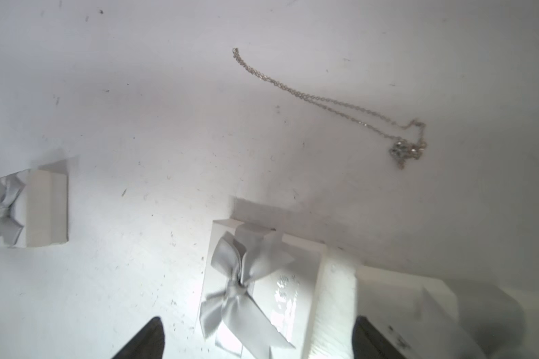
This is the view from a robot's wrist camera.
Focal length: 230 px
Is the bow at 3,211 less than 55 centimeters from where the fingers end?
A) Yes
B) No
A
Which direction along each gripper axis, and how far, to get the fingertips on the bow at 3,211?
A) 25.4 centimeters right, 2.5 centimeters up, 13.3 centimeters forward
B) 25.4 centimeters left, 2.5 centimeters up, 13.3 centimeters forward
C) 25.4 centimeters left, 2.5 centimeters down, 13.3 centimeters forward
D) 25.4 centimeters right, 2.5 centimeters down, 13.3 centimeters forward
C
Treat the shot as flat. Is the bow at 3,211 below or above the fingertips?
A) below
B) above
B
